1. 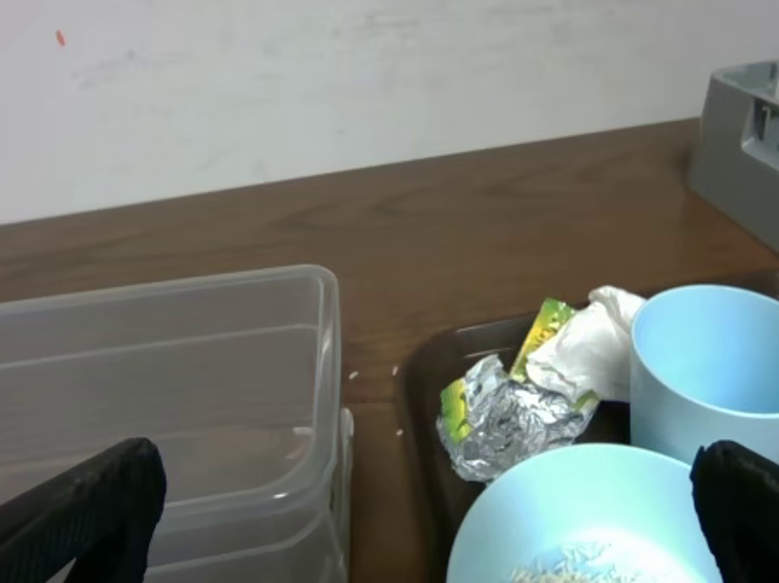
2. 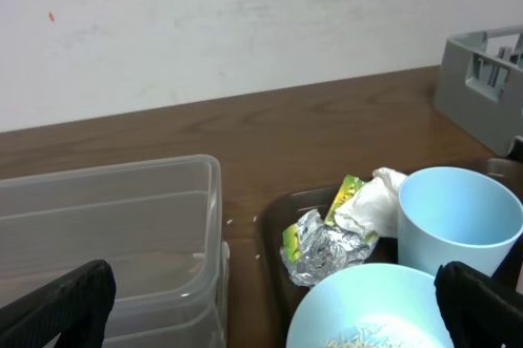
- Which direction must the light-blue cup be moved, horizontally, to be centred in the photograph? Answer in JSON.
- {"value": "left"}
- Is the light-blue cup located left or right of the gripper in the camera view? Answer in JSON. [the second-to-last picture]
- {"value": "right"}
